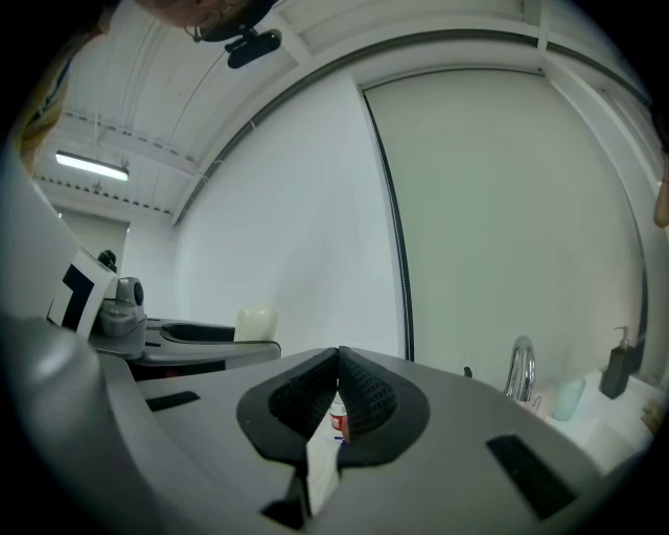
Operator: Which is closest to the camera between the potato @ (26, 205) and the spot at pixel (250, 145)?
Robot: not in view
Operator: Would you say the spot at pixel (387, 270) is behind the soap @ (254, 323), depth-wise, from the camera's view? Write 1 for yes and 0 for no.
Robot: 1
